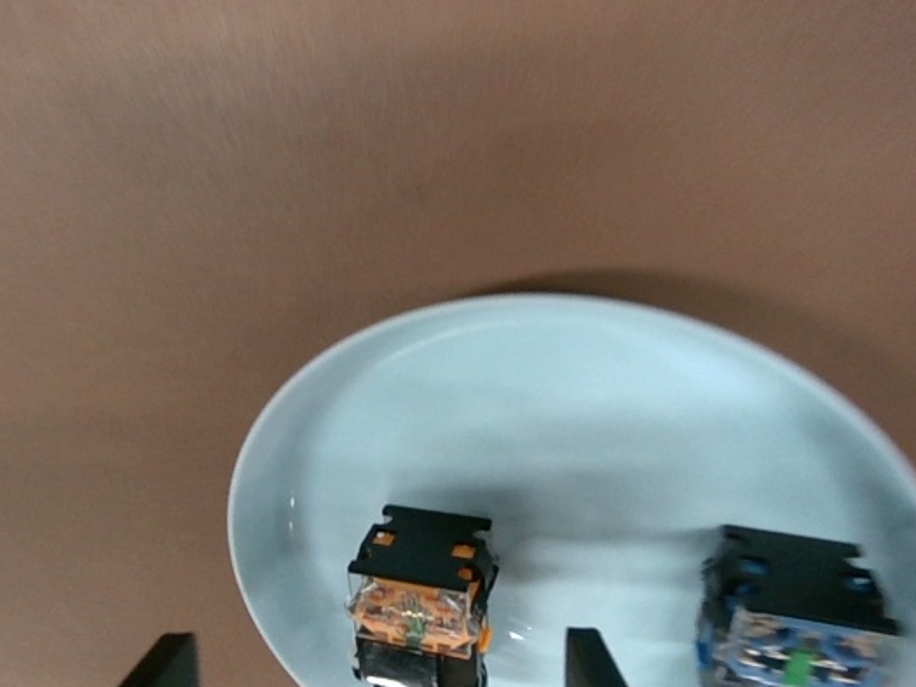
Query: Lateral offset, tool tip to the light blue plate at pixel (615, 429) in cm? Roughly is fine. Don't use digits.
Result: right by six centimetres
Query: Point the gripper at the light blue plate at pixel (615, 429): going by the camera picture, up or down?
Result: up
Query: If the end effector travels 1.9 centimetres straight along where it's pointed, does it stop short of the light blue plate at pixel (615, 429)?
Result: no
